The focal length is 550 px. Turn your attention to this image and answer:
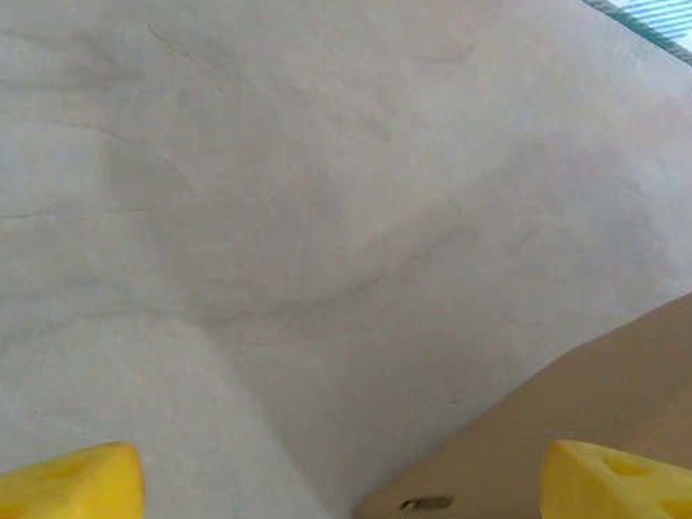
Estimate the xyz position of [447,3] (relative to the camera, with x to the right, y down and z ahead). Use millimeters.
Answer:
(74, -186, 395)

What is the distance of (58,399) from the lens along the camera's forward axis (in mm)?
198

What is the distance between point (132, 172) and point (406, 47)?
0.204 m

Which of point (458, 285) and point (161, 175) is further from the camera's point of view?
point (458, 285)

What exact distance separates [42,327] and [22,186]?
0.059 m

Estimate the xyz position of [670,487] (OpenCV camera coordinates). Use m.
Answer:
(0.044, 0.031, 0.073)

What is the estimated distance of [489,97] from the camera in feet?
1.255

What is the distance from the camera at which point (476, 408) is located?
290 millimetres

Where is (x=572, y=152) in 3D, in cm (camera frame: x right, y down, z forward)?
(17.0, -8.0, 41.0)

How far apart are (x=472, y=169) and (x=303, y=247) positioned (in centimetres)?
13.9

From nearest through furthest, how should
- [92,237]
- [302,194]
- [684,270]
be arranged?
[92,237] < [302,194] < [684,270]

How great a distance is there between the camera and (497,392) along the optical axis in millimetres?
300

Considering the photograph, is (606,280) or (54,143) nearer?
(54,143)

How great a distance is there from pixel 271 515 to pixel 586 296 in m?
0.251

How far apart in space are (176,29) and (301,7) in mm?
83

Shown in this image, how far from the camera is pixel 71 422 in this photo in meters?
0.197

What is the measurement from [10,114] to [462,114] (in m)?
0.261

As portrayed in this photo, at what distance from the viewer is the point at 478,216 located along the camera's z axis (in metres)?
0.338

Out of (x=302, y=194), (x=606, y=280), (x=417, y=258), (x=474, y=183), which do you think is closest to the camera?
(x=302, y=194)

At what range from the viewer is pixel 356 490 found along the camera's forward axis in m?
0.242

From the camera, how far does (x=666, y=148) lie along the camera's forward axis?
483mm

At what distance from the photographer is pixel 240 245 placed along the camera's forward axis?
25.4 centimetres
